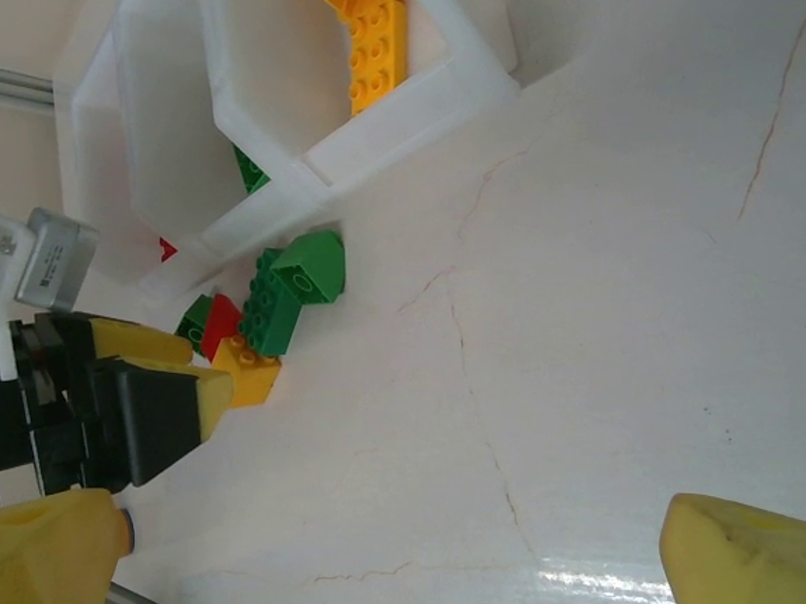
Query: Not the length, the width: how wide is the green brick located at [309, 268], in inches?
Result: 1.7 in
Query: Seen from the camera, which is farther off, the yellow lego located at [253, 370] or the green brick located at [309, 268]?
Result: the yellow lego
